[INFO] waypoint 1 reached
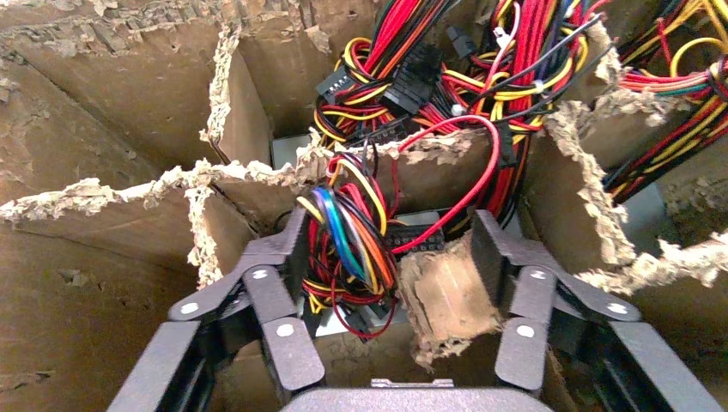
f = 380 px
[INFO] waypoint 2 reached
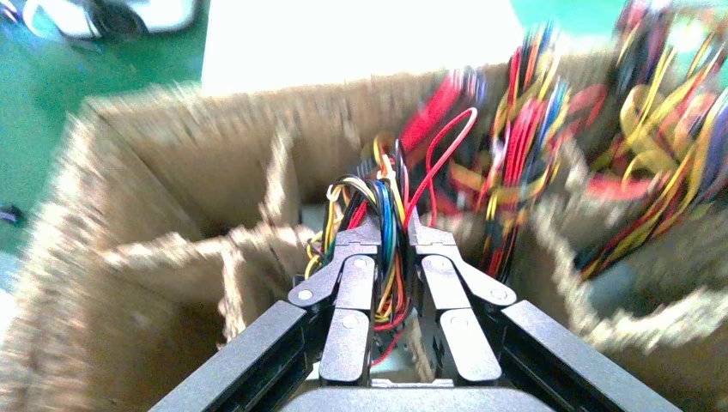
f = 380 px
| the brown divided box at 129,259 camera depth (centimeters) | 20.0 |
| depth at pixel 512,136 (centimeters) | 20.2 |
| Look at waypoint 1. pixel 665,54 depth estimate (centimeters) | 18.7 |
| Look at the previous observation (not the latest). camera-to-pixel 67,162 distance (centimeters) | 20.0 |
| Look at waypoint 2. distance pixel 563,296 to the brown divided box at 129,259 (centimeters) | 23.2 |
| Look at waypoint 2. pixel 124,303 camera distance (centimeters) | 21.8 |
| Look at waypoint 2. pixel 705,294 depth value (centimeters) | 20.6 |
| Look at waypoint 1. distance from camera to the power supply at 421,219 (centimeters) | 23.7 |
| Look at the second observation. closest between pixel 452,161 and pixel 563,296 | pixel 563,296 |
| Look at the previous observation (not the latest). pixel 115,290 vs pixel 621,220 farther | pixel 115,290 |
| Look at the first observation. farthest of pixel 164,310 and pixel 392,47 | pixel 164,310 |
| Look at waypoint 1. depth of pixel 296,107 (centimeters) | 26.1 |
